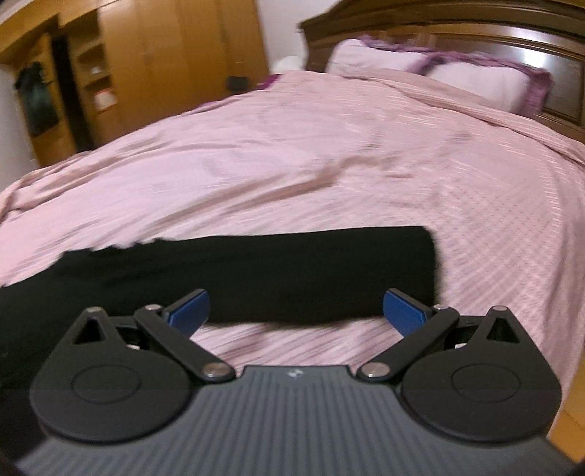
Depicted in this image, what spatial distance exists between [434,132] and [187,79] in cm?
267.0

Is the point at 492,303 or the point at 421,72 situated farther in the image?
the point at 421,72

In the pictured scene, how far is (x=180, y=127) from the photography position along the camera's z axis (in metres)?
0.956

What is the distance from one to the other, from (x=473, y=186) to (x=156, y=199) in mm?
519

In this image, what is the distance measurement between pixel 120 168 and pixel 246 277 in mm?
750

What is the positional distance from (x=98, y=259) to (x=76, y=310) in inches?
3.83

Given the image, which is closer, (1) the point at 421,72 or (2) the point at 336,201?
(2) the point at 336,201

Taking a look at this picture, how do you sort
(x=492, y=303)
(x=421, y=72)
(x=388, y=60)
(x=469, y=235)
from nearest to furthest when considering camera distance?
(x=492, y=303)
(x=469, y=235)
(x=421, y=72)
(x=388, y=60)

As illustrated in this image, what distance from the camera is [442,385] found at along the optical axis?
0.153ft

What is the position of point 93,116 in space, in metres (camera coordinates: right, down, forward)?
(-2.420, -1.324, 2.360)

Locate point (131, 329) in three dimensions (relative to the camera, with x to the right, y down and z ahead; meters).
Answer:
(-0.055, 0.034, 0.074)

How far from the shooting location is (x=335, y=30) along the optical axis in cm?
136.4

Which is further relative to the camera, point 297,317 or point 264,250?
point 264,250

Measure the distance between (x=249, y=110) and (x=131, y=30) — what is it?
2.244 meters

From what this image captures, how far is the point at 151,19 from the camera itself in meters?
1.816

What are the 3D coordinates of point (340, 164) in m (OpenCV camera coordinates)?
(0.070, -0.103, 0.425)

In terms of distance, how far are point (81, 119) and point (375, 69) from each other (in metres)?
3.322

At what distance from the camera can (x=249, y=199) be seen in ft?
1.259

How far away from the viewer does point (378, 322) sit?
7.84 inches

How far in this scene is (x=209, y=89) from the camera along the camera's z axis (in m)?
2.501

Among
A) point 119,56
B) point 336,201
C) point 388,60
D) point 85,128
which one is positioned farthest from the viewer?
point 85,128

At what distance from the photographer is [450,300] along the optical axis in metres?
0.200

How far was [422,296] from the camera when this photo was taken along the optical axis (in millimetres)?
201
